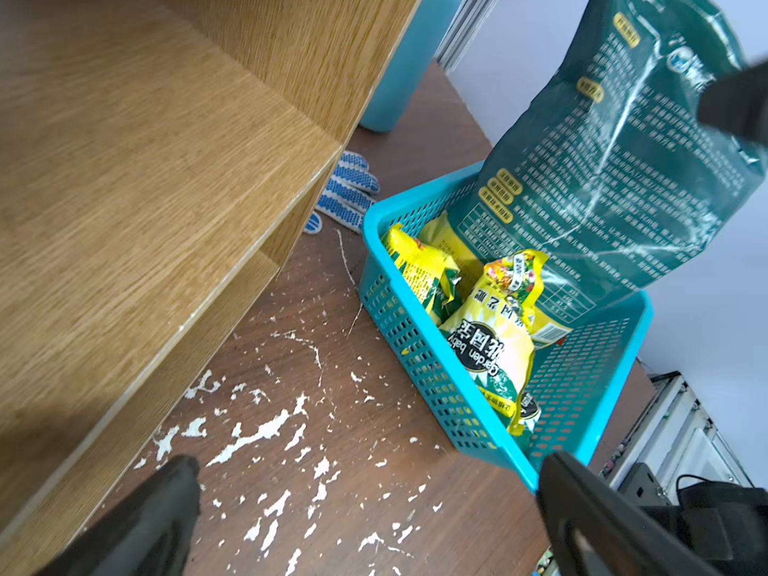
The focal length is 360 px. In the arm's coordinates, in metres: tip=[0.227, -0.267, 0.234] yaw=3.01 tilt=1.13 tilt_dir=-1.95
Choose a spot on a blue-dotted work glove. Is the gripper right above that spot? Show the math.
Blue-dotted work glove: at (346, 200)
Going straight down, the gripper lands at: (223, 510)
Error right in the picture ≈ 0.082 m
Error up in the picture ≈ 0.305 m
Picture right, in the arm's axes = (cos(yaw), sin(yaw)) = (cos(3.01), sin(3.01)) = (-0.991, 0.131)
Picture up, in the arm's axes = (-sin(yaw), cos(yaw)) = (-0.131, -0.991)
Move = error right · picture right + error up · picture up = 0.082 · (-0.991, 0.131) + 0.305 · (-0.131, -0.991) = (-0.121, -0.292) m
New position = tip + move = (0.227, -0.267) + (-0.121, -0.292) = (0.106, -0.559) m
Distance to move = √((-0.121)² + (-0.292)²) = 0.316 m
Lined up (within 0.02 m)? 0.316 ≥ 0.02, so no
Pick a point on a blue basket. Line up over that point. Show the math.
Blue basket: at (579, 376)
Going straight down, the gripper lands at: (223, 510)
Error right in the picture ≈ 0.334 m
Error up in the picture ≈ 0.117 m
Picture right, in the arm's axes = (cos(yaw), sin(yaw)) = (cos(3.01), sin(3.01)) = (-0.991, 0.131)
Picture up, in the arm's axes = (-sin(yaw), cos(yaw)) = (-0.131, -0.991)
Move = error right · picture right + error up · picture up = 0.334 · (-0.991, 0.131) + 0.117 · (-0.131, -0.991) = (-0.346, -0.072) m
New position = tip + move = (0.227, -0.267) + (-0.346, -0.072) = (-0.119, -0.339) m
Distance to move = √((-0.346)² + (-0.072)²) = 0.353 m
Lined up before the move (within 0.02 m)? 0.353 ≥ 0.02, so no
